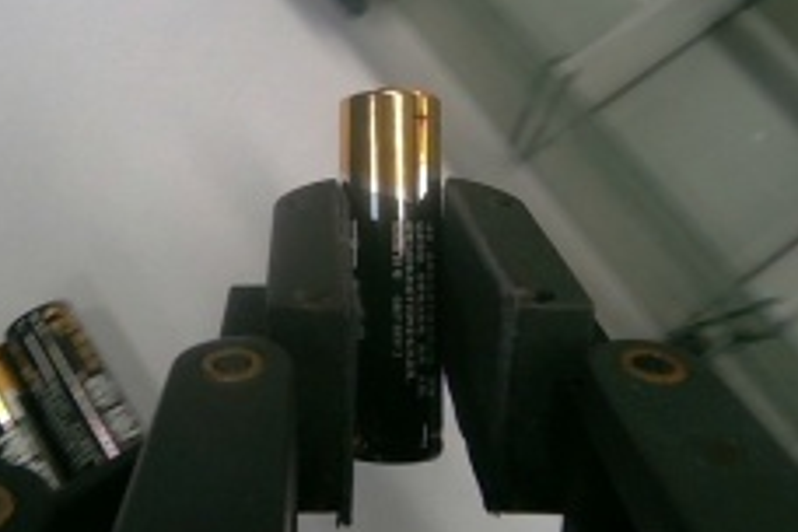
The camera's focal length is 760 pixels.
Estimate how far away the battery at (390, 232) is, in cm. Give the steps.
True size ≈ 4.7 cm
Edge pixels: (390, 89), (390, 460)
Size in pixels = 460 - 89 = 371 px
Distance = focal length · true size / size in pixels = 760 · 4.7 / 371 = 9.6 cm
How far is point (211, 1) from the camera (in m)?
0.178
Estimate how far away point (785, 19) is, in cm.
15.8
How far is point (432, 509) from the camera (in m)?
0.144
